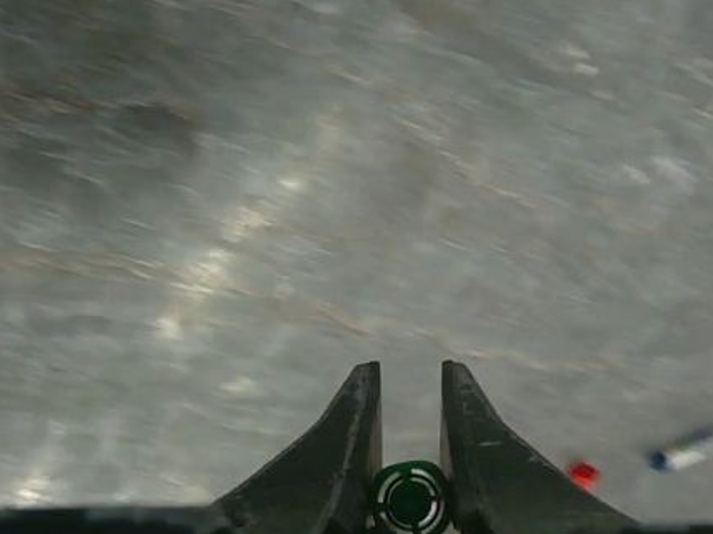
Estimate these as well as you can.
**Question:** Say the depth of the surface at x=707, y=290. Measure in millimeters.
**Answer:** Roughly 323 millimeters.

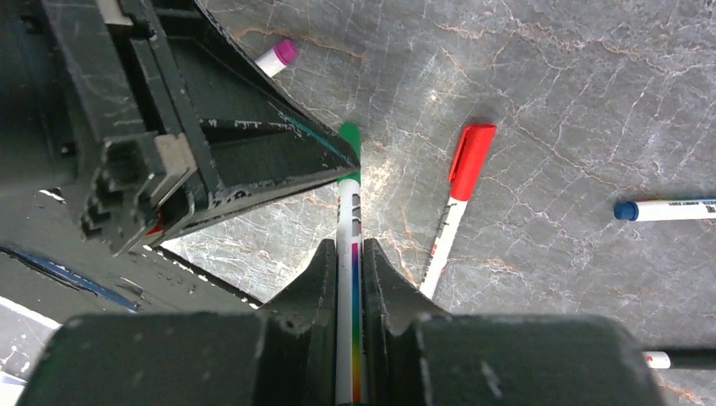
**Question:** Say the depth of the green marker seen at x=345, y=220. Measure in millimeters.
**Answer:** Roughly 145 millimeters.

